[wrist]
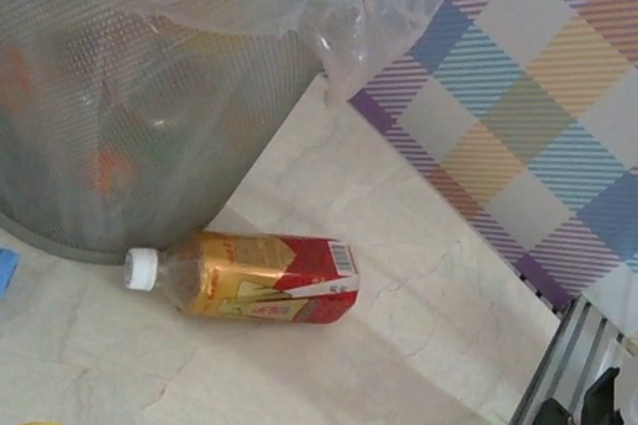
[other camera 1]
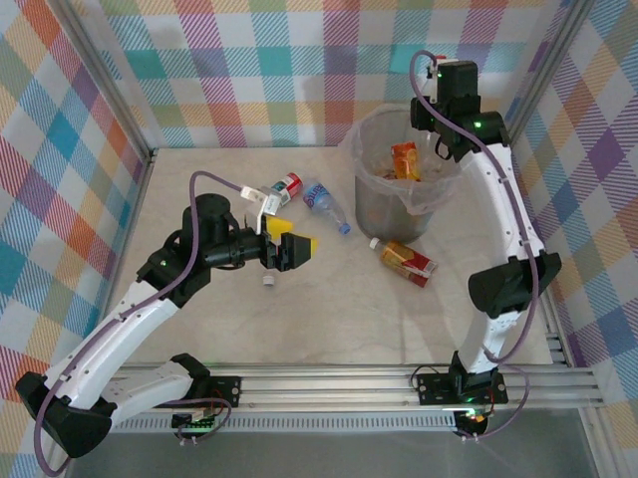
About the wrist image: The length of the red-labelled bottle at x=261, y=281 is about 180 millimeters.
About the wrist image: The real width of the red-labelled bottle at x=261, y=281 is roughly 64 millimeters.
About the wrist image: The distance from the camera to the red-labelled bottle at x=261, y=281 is 436 millimeters.
